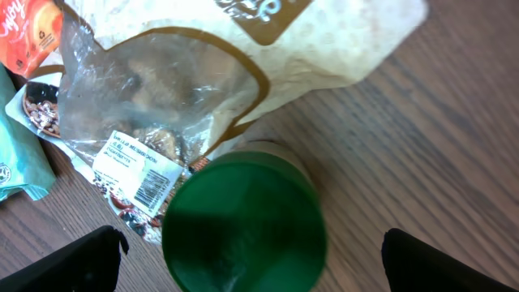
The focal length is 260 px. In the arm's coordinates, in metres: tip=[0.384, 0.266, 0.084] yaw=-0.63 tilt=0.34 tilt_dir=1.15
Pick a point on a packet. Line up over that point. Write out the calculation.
Packet: at (31, 17)
Going straight down, the gripper lands at: (257, 234)
Offset right in the image ≈ -0.150 m
Offset up in the image ≈ 0.109 m
Image right, in the arm's axes = (cos(yaw), sin(yaw)) = (cos(-0.63), sin(-0.63)) = (0.808, -0.589)
Image up, in the arm's axes = (-sin(yaw), cos(yaw)) = (0.589, 0.808)
Move = offset right × image right + offset up × image up = -0.150 × (0.808, -0.589) + 0.109 × (0.589, 0.808) = (-0.057, 0.176) m
Target = tip + move = (0.384, 0.266) + (-0.057, 0.176) = (0.327, 0.442) m
Distance to move = √((-0.057)² + 0.176²) = 0.185 m
Lined up before moving (within 0.02 m)? 0.185 ≥ 0.02, so no
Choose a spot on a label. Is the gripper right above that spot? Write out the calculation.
Label: at (141, 173)
Going straight down, the gripper lands at: (257, 234)
Offset right in the image ≈ -0.078 m
Offset up in the image ≈ 0.011 m
Image right, in the arm's axes = (cos(yaw), sin(yaw)) = (cos(-0.63), sin(-0.63)) = (0.808, -0.589)
Image up, in the arm's axes = (-sin(yaw), cos(yaw)) = (0.589, 0.808)
Move = offset right × image right + offset up × image up = -0.078 × (0.808, -0.589) + 0.011 × (0.589, 0.808) = (-0.057, 0.055) m
Target = tip + move = (0.384, 0.266) + (-0.057, 0.055) = (0.327, 0.321) m
Distance to move = √((-0.057)² + 0.055²) = 0.079 m
Lined up (within 0.02 m)? 0.079 ≥ 0.02, so no
